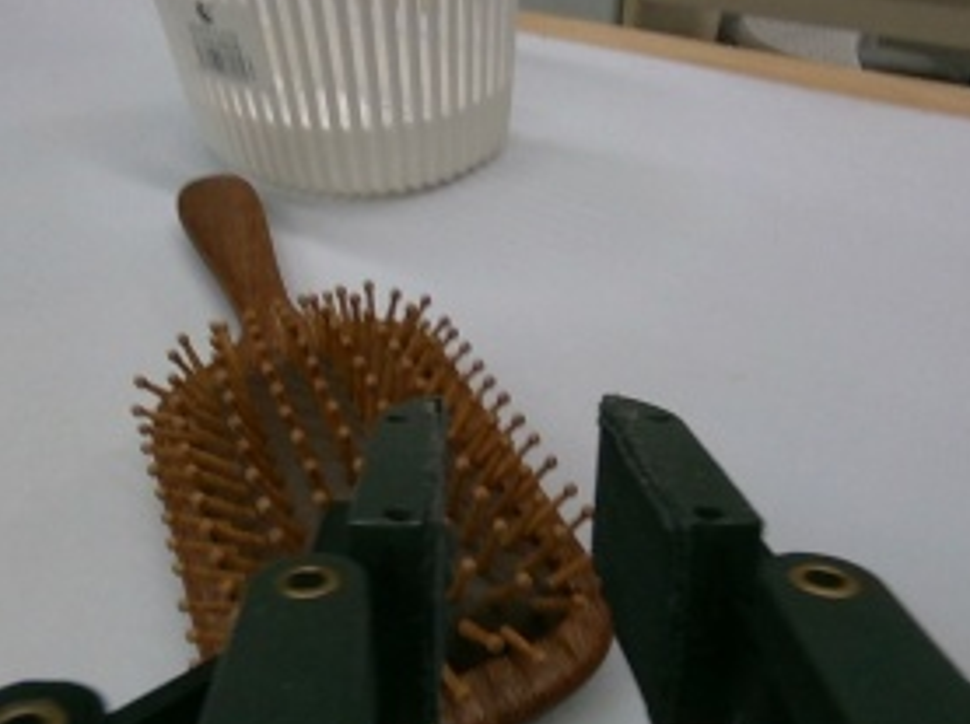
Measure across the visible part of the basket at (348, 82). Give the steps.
Physical size ~ 13.1 cm
Edges: (187, 96), (509, 96)
Size in the image = 509 - 187 = 322 px
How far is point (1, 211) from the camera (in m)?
0.313
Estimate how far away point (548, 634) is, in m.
0.149
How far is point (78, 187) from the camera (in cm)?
32.5
